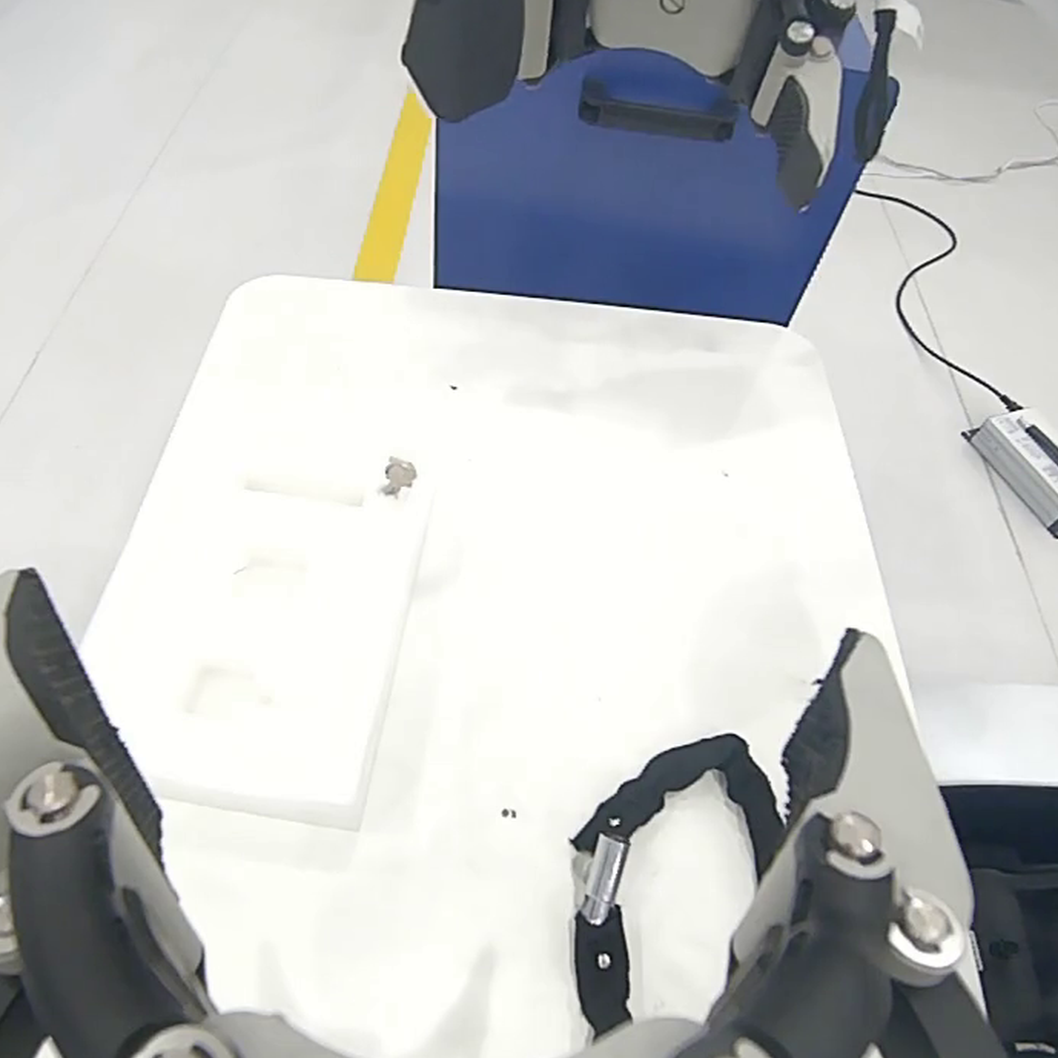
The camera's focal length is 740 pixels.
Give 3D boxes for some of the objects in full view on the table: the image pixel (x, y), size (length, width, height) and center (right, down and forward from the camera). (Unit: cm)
- white foam tray: [257, 677], [35.0, 19.2, 4.2], [-17.7, 3.0, 51.9] cm

